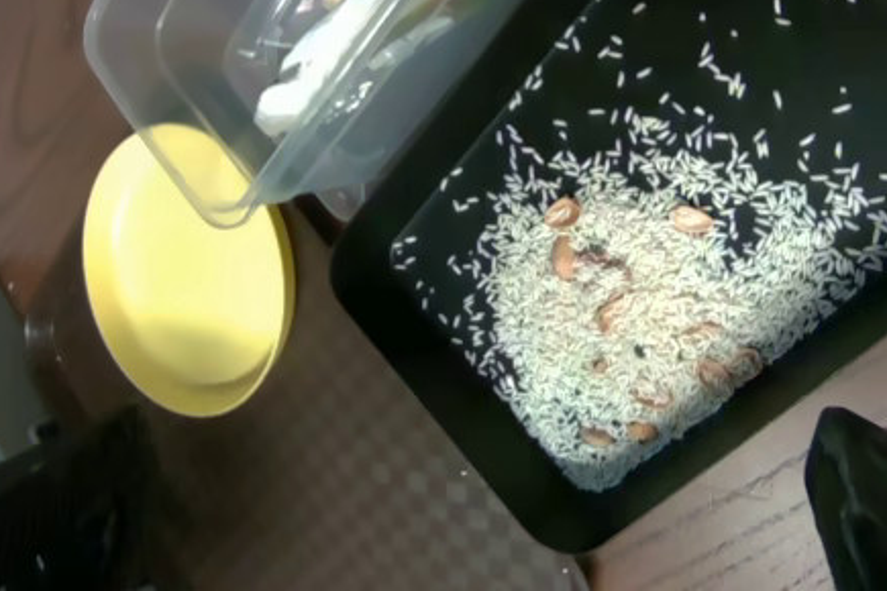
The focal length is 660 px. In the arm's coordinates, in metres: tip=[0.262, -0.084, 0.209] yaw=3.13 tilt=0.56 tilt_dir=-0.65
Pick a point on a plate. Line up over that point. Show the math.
Plate: pixel (194, 274)
Spot straight below the gripper: (701, 256)
Error right in the picture ~ -0.316 m
Error up in the picture ~ -0.035 m
Picture right, in the arm's axes = (cos(yaw), sin(yaw)) = (cos(3.13), sin(3.13)) = (-1.000, 0.012)
Picture up, in the arm's axes = (-sin(yaw), cos(yaw)) = (-0.012, -1.000)
Move = error right * picture right + error up * picture up = -0.316 * (-1.000, 0.012) + (-0.035) * (-0.012, -1.000) = (0.316, 0.031) m
New position = tip + move = (0.262, -0.084) + (0.316, 0.031) = (0.578, -0.053) m
Distance to move = sqrt(0.316**2 + 0.031**2) = 0.318 m
Lined up to begin with (within 0.02 m)? 0.318 >= 0.02, so no
